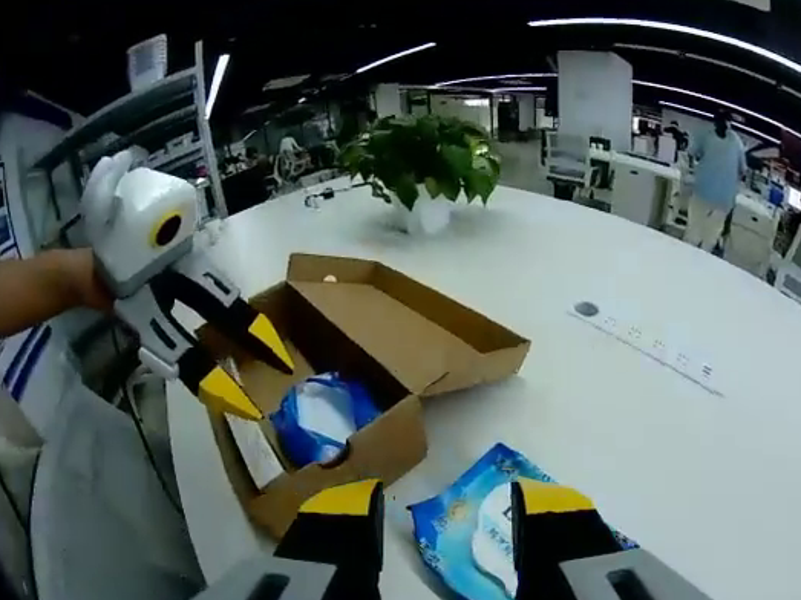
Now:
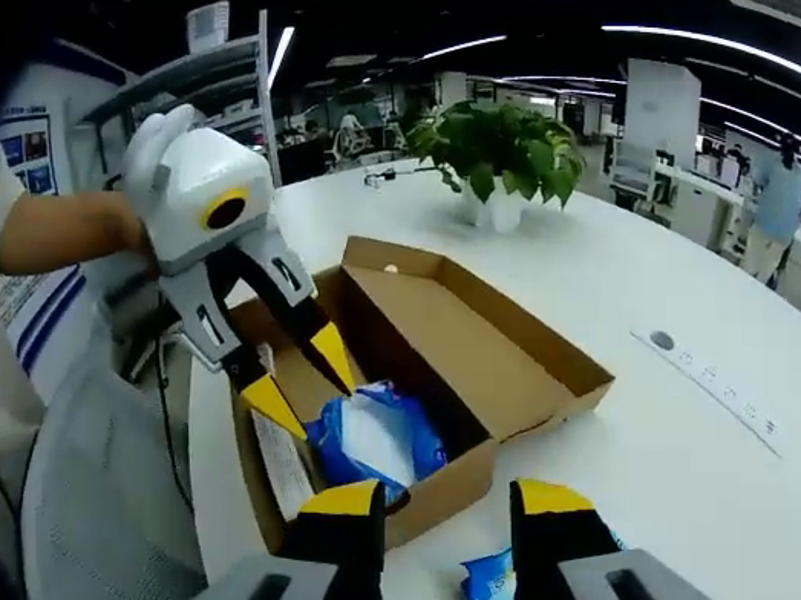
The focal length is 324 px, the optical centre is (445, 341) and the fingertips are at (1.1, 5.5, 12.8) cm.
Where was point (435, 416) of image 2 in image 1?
[376, 395]
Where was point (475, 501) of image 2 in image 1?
[420, 462]
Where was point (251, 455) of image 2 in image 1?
[229, 448]
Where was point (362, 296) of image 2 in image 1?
[306, 304]
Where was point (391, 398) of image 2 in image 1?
[337, 384]
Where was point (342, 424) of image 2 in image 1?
[298, 409]
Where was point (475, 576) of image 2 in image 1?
[419, 516]
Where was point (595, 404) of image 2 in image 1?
[516, 368]
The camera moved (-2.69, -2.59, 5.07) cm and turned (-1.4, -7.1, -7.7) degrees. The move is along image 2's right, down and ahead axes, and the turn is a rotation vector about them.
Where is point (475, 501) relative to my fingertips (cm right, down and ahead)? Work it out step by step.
In image 1: (420, 462)
Lens distortion: too large to triangulate
Depth by eye ~ 23.5 cm
Right of the camera ~ 2.4 cm
Down from the camera ~ 12.7 cm
From the fingertips = (right, down, depth) - fingertips = (2.4, 12.7, 23.5) - (1.1, 5.5, 12.8) = (1.3, 7.2, 10.7) cm
Between the fingers? no
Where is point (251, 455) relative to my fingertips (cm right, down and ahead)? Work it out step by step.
In image 1: (229, 448)
Lens distortion: too large to triangulate
Depth by eye ~ 19.7 cm
Right of the camera ~ -14.3 cm
Down from the camera ~ 8.4 cm
From the fingertips = (right, down, depth) - fingertips = (-14.3, 8.4, 19.7) - (1.1, 5.5, 12.8) = (-15.4, 2.9, 6.9) cm
Between the fingers? no
